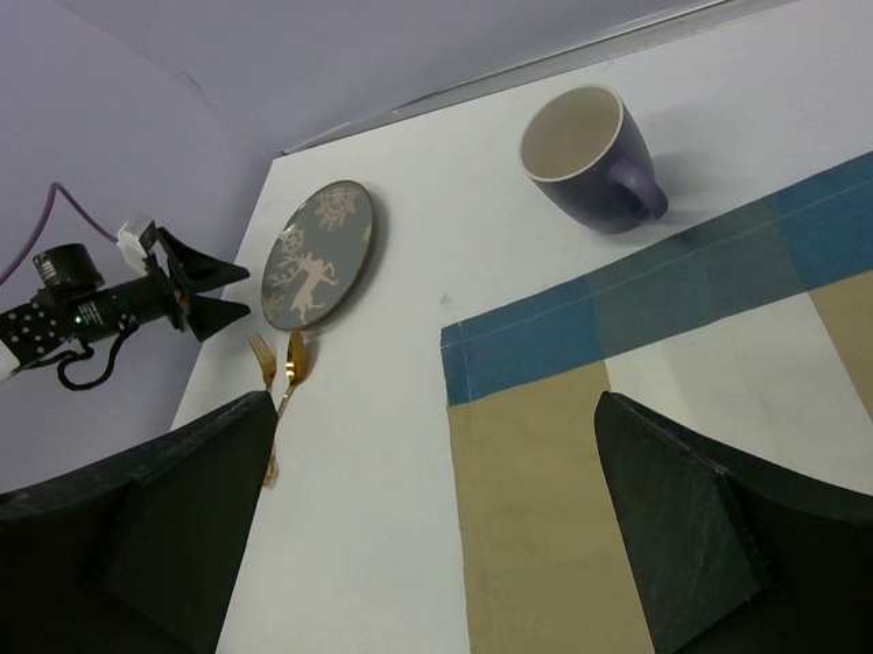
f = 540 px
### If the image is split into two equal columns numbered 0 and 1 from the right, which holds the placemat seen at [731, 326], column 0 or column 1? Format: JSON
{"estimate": "column 0"}

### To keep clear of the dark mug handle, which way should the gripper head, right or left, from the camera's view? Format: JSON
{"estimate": "left"}

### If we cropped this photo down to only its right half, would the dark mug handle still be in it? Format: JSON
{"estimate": "yes"}

